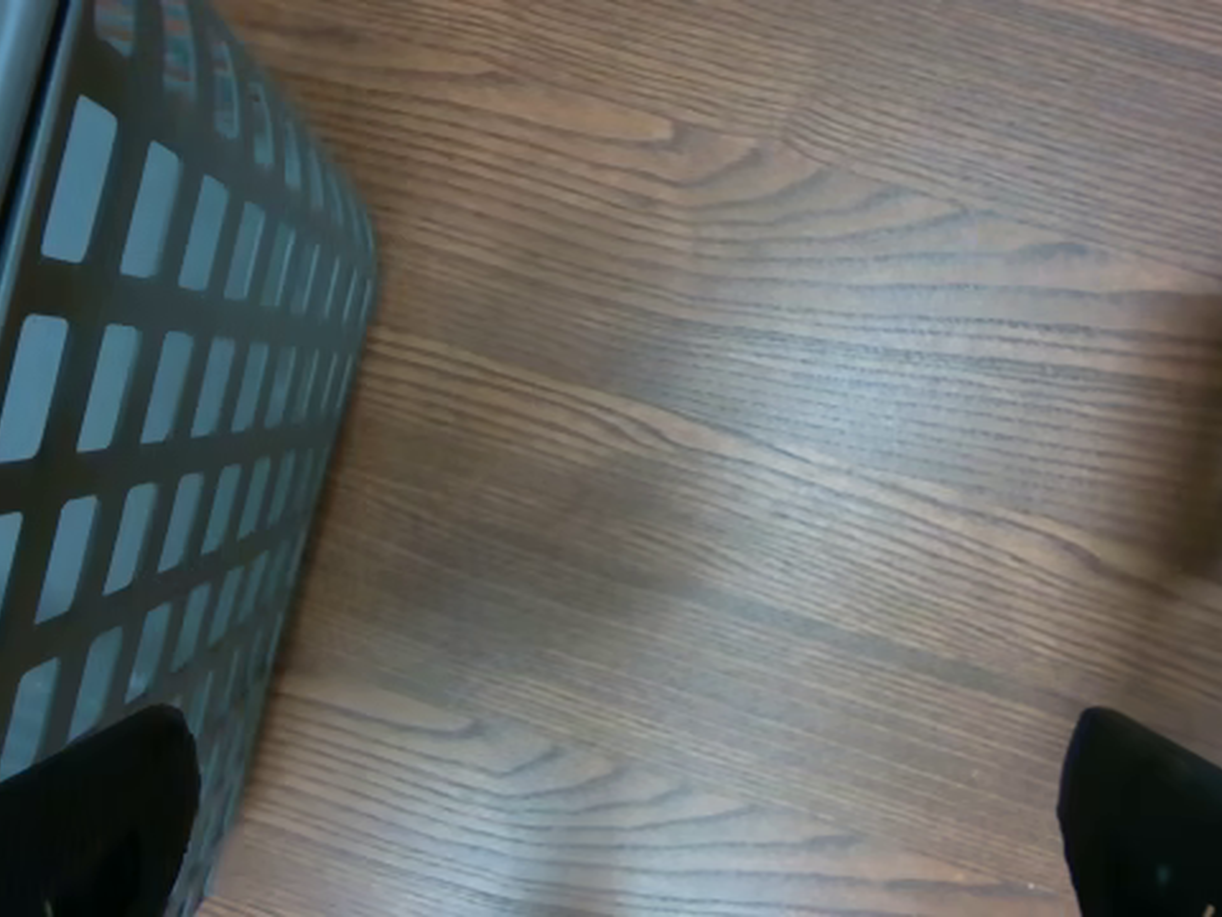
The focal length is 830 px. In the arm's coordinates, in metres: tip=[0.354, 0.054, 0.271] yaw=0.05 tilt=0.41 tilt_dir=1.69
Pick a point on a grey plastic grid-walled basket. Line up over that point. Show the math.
Grey plastic grid-walled basket: at (138, 398)
Spot straight below the gripper: (631, 508)
Gap right in the image ≈ -0.105 m
Gap up in the image ≈ 0.042 m
Image right, in the arm's axes = (cos(yaw), sin(yaw)) = (cos(0.05), sin(0.05)) = (0.999, 0.050)
Image up, in the arm's axes = (-sin(yaw), cos(yaw)) = (-0.050, 0.999)
Move = gap right · image right + gap up · image up = -0.105 · (0.999, 0.050) + 0.042 · (-0.050, 0.999) = (-0.107, 0.037) m
Goal = tip + move = (0.354, 0.054) + (-0.107, 0.037) = (0.247, 0.091) m
Distance to move = √((-0.107)² + 0.037²) = 0.113 m
Lined up before moving (within 0.02 m)? 0.113 ≥ 0.02, so no
